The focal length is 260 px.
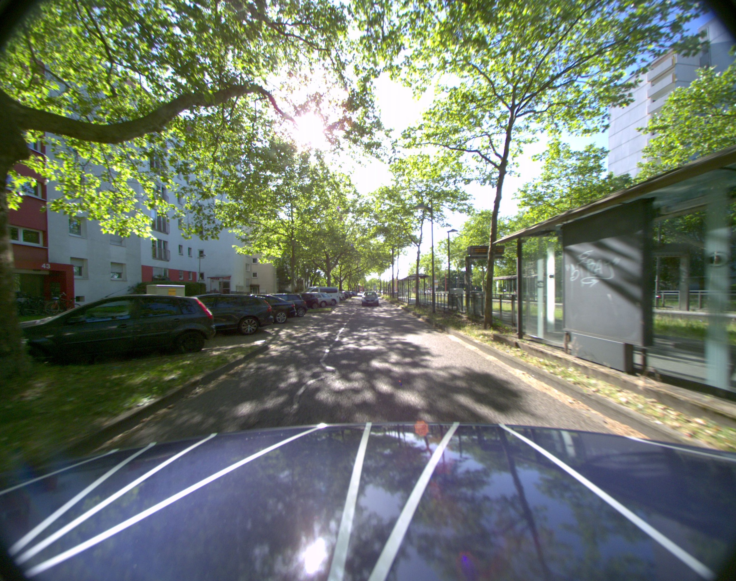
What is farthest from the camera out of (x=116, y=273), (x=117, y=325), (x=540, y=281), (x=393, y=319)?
(x=116, y=273)

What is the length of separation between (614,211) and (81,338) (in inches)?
363

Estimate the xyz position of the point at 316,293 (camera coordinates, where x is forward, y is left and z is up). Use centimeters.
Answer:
(2468, 504, -3)

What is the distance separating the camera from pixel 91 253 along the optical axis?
18029 millimetres

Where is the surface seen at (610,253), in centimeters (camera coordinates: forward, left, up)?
(361, -337, 56)

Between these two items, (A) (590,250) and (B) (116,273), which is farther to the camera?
(B) (116,273)

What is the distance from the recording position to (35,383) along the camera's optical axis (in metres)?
3.77

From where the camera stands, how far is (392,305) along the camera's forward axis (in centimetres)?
2613

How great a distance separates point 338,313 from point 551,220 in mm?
20531

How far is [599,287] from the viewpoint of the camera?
377cm

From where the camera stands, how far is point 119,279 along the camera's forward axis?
20.6m

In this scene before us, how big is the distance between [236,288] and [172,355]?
28.7 metres

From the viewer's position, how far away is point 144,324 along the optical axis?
18.6 feet

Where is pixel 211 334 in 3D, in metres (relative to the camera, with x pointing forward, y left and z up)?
(6.66, 4.07, -1.04)

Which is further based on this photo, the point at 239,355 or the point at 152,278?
the point at 152,278

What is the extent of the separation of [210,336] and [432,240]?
37.9 feet

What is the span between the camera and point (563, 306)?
4.44m

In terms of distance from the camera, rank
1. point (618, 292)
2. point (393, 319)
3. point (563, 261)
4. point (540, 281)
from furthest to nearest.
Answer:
1. point (393, 319)
2. point (540, 281)
3. point (563, 261)
4. point (618, 292)

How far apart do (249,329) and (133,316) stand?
3.83m

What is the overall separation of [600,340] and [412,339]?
17.4 ft

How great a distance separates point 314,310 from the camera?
2008 centimetres

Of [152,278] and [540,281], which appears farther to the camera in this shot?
[152,278]

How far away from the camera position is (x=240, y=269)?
33453 millimetres
